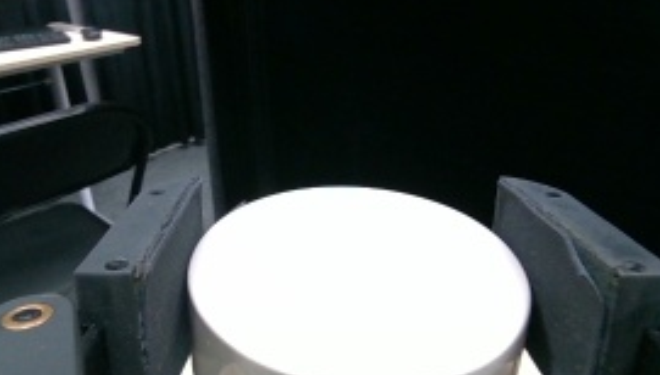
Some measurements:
[INFO] depth to the point at column 349, row 13: 134 cm
[INFO] the point at column 144, row 101 distance to camera: 248 cm
[INFO] the point at column 334, row 42 camera depth: 139 cm
[INFO] distance camera to the point at column 125, row 193: 238 cm
